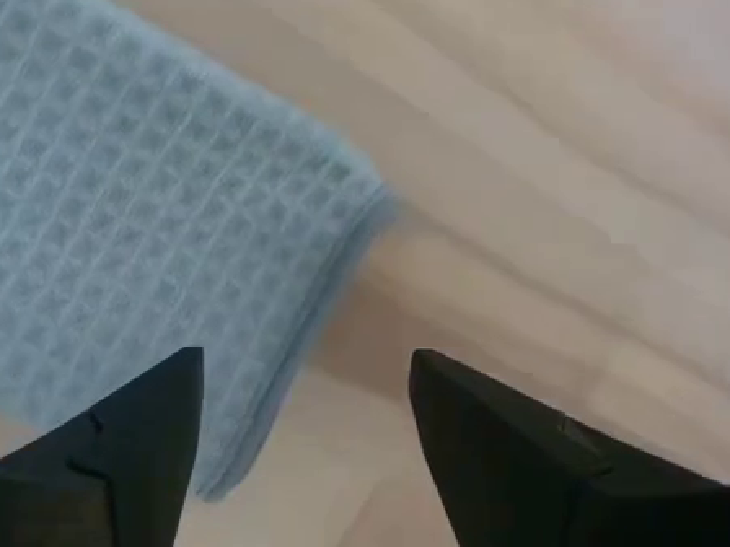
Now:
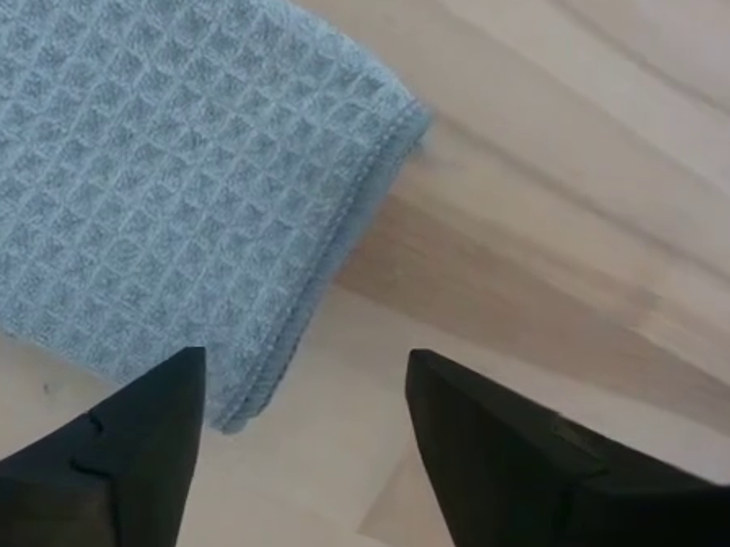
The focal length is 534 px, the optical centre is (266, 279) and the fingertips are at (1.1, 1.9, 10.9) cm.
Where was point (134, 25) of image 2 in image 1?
[113, 115]
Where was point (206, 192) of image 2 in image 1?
[184, 272]
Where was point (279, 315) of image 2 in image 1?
[257, 389]
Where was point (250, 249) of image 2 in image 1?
[228, 326]
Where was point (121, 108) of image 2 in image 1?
[101, 192]
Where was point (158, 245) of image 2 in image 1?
[139, 323]
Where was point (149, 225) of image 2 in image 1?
[129, 304]
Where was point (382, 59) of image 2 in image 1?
[352, 144]
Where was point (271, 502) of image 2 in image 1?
out of view
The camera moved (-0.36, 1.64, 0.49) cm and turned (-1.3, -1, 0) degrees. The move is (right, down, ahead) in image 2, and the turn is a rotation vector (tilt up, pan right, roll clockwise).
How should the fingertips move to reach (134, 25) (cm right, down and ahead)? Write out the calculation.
In image 1: (113, 115)
Lens distortion: small
With the camera's turn undone = (113, 115) rotated by (1.3, 1, 0) degrees = (122, 102)
Disparity in y = 102 - 25 = 77 px
Pixels from centre = 102 - 279 = -177 px
Depth = (focal length * move down - pixels from centre * move ahead) / disparity = (534 * 1.64 - (-177) * 0.49) / 77 = (875.76 - (-86.73)) / 77 = 962.49 / 77 = 12.5 cm
Right of the camera = (x - centre x) * depth / focal length = (134 - 266) * 12.5 / 534 = -3.1 cm
Down from the camera = (y - centre y) * depth / focal length = (25 - 279) * 12.5 / 534 = -5.9 cm
Offset = (right, down, depth) - fingertips = (-3.1, -5.9, 12.5) - (1.1, 1.9, 10.9) = (-4.2, -7.8, 1.6) cm
Is that point where the fingertips would close? no
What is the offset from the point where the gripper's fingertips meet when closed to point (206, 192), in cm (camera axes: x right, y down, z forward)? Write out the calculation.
In image 1: (184, 272)
Lens distortion: small
With the camera's turn undone = (184, 272) rotated by (1.3, 1, 0) degrees = (193, 260)
Disparity in y = 260 - 192 = 68 px
Pixels from centre = 260 - 279 = -19 px
Depth = (focal length * move down - pixels from centre * move ahead) / disparity = (534 * 1.64 - (-19) * 0.49) / 68 = (875.76 - (-9.31)) / 68 = 885.07 / 68 = 13.0 cm
Right of the camera = (x - centre x) * depth / focal length = (206 - 266) * 13.0 / 534 = -1.5 cm
Down from the camera = (y - centre y) * depth / focal length = (192 - 279) * 13.0 / 534 = -2.1 cm
Offset = (right, down, depth) - fingertips = (-1.5, -2.1, 13.0) - (1.1, 1.9, 10.9) = (-2.6, -4.0, 2.1) cm
Is that point where the fingertips would close? no
